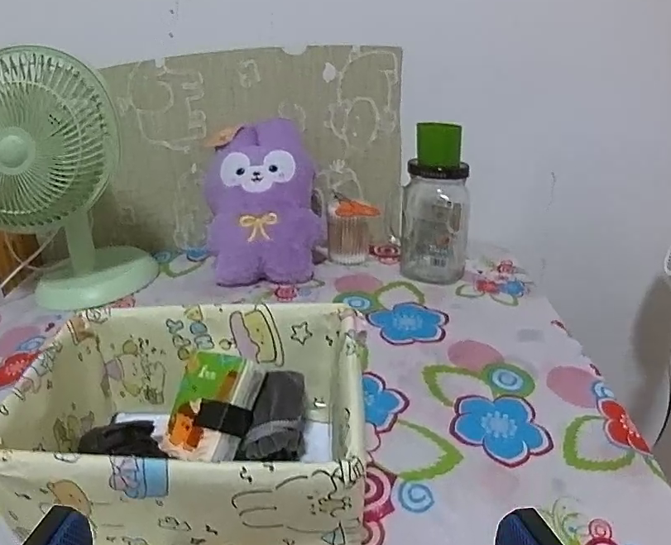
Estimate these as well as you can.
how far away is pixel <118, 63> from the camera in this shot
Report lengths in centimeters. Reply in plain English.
In this image, the depth of pixel <118, 63> is roughly 62.5 centimeters.
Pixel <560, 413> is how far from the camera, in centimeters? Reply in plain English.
From the viewpoint of this photo, pixel <560, 413> is 37.6 centimeters away.
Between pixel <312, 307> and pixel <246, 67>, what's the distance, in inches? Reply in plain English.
The actual distance between pixel <312, 307> and pixel <246, 67> is close to 17.4 inches.
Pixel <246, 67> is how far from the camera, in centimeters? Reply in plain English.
The distance from the camera to pixel <246, 67> is 64.0 centimeters.
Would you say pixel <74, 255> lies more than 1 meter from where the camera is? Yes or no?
No
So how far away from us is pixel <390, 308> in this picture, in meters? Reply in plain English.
From where the picture was taken, pixel <390, 308> is about 0.545 meters away.
